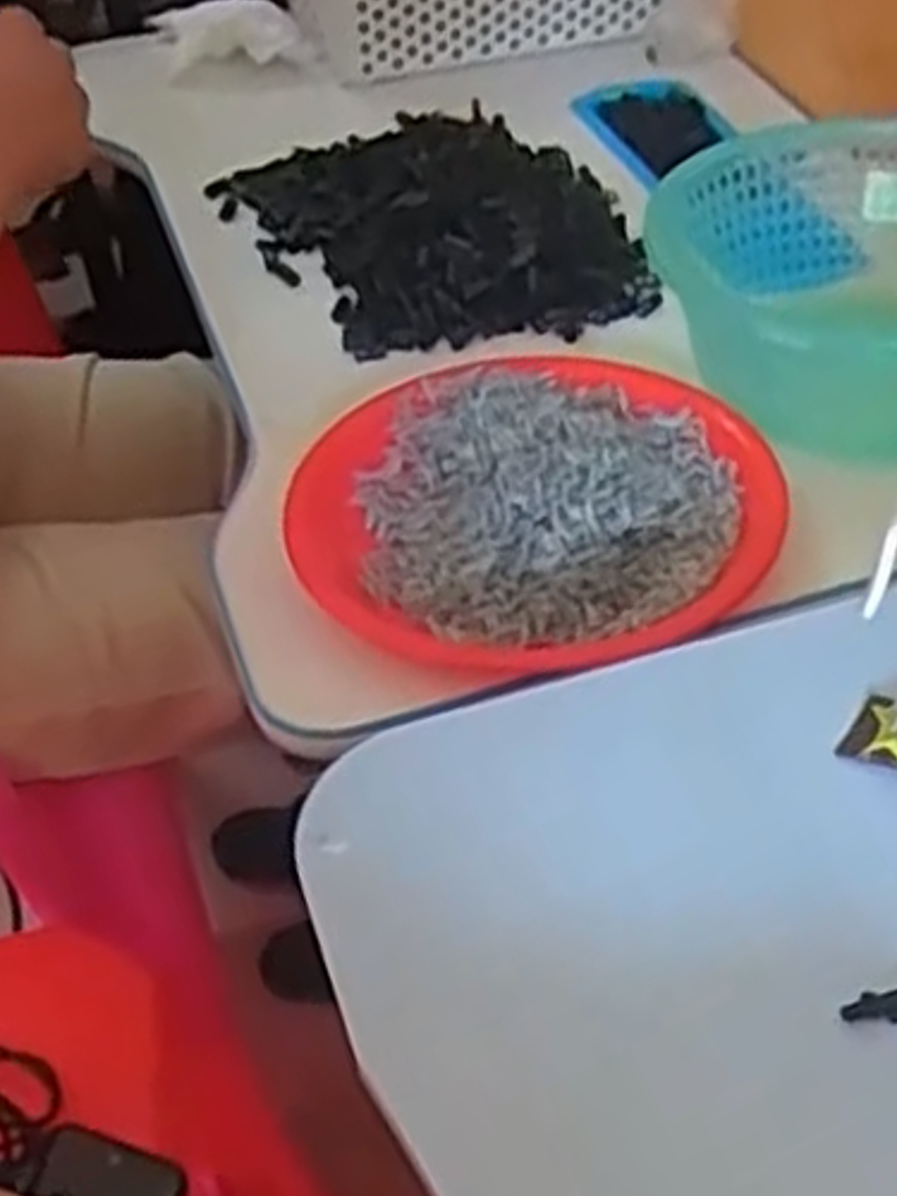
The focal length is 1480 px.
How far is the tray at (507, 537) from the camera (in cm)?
70.9
